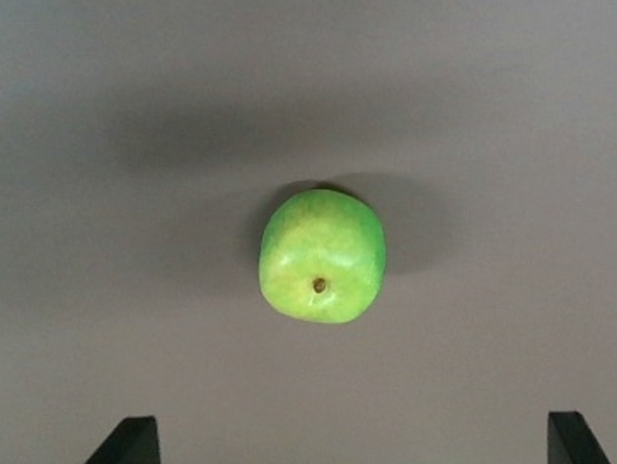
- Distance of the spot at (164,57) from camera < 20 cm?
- no
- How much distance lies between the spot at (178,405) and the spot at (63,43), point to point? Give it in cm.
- about 29.3 cm
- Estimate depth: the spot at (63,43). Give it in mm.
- about 397 mm
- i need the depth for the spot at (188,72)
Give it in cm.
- about 39.9 cm
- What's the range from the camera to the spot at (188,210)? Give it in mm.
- about 451 mm
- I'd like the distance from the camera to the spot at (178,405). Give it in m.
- about 0.550 m
